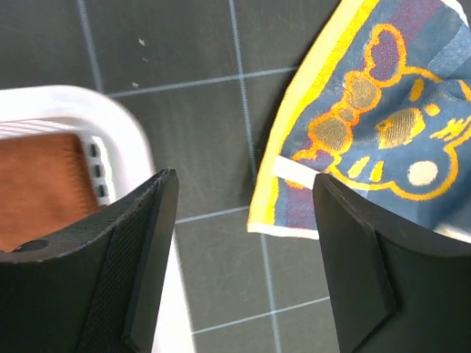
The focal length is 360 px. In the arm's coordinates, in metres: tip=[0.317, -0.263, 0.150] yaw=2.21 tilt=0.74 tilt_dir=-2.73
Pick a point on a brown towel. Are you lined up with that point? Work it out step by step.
Brown towel: pixel (26, 186)
Spot straight below the gripper: (211, 132)
Gap right in the image: about -0.128 m
Gap up in the image: about -0.031 m
Image right, in the arm's axes = (cos(yaw), sin(yaw)) = (cos(2.21), sin(2.21)) = (-0.597, 0.803)
Image up, in the arm's axes = (-sin(yaw), cos(yaw)) = (-0.803, -0.597)
Move = gap right * image right + gap up * image up = -0.128 * (-0.597, 0.803) + (-0.031) * (-0.803, -0.597) = (0.101, -0.084) m
Goal = tip + move = (0.317, -0.263) + (0.101, -0.084) = (0.418, -0.347) m
Length of the move = sqrt(0.101^2 + (-0.084)^2) = 0.131 m
Lined up (within 0.02 m)? 0.131 >= 0.02, so no
